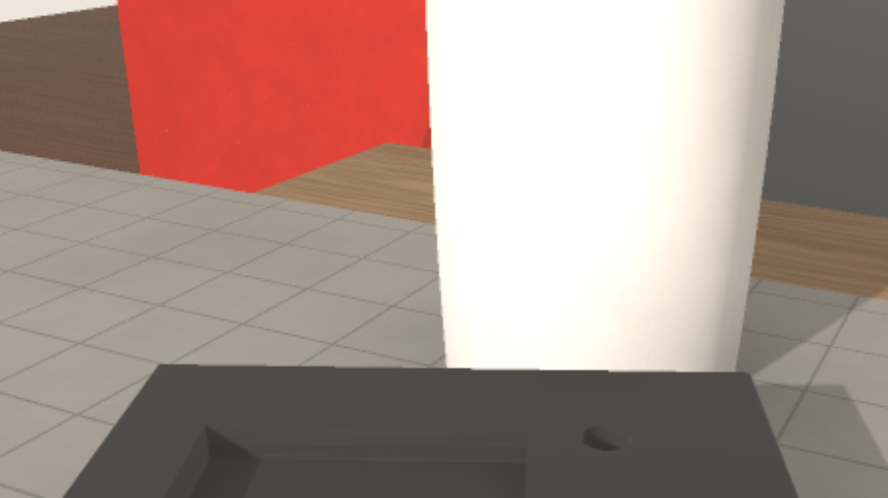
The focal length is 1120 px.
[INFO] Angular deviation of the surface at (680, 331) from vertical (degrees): 3 deg
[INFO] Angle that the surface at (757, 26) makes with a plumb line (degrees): 0 deg
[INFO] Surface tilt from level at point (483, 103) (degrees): 89 deg
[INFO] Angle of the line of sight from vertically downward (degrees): 71 deg
